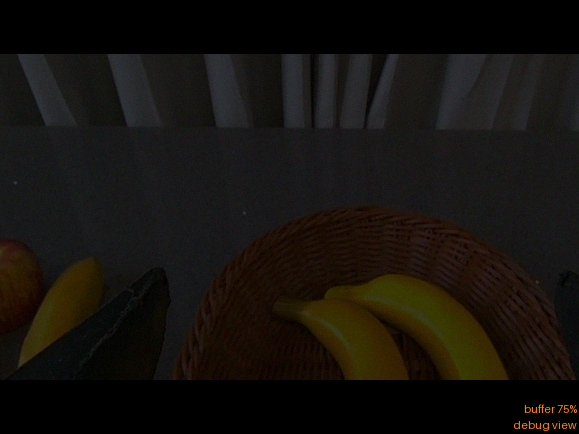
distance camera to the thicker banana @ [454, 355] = 11.6 in
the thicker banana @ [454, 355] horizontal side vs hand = right
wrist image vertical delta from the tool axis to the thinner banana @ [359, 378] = down 6.9 in
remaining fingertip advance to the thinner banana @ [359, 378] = 4.2 in
